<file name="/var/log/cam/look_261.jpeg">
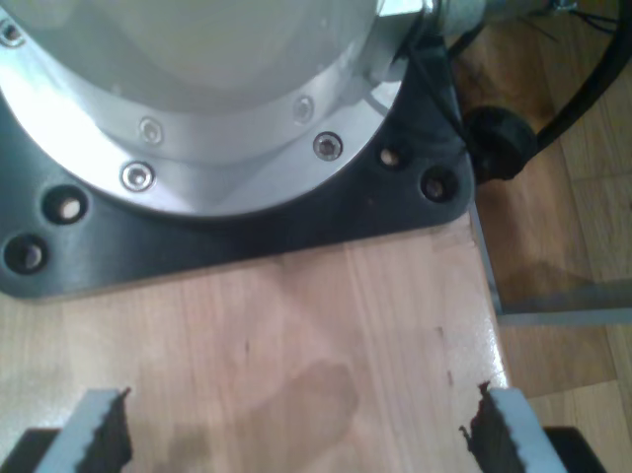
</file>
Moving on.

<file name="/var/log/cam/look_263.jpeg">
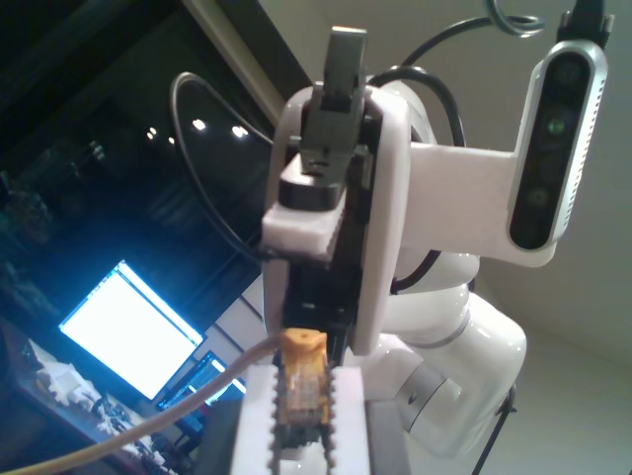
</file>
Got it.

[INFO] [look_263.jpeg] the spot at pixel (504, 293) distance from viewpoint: 3395 mm.
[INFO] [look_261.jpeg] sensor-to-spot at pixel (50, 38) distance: 83 mm.
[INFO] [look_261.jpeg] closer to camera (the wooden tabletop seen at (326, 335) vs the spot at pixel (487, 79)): The wooden tabletop seen at (326, 335).
